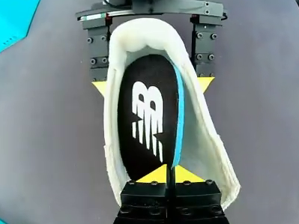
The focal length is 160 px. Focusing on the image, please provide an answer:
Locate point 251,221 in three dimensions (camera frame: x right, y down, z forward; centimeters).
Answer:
(15.6, 18.2, 17.0)

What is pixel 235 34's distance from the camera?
19.8 cm

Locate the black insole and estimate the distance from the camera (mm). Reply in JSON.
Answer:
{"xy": [147, 124], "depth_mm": 118}

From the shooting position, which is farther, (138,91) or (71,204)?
(71,204)

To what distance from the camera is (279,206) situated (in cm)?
16.8

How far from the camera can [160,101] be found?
114mm

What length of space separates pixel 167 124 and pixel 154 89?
2.7 centimetres

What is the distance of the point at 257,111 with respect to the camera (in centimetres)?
18.6

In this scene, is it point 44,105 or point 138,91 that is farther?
point 44,105

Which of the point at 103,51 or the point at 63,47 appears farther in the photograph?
the point at 63,47

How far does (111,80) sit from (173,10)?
0.072 meters

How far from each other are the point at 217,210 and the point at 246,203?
6.97 inches

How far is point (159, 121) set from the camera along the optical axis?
11.4 centimetres

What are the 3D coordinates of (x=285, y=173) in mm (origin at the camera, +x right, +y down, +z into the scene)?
(216, 107, 173)

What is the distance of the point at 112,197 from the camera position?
0.613 ft

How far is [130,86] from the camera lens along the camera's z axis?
0.122 m

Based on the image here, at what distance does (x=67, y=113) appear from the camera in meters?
0.200

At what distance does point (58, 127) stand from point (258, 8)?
0.401 metres
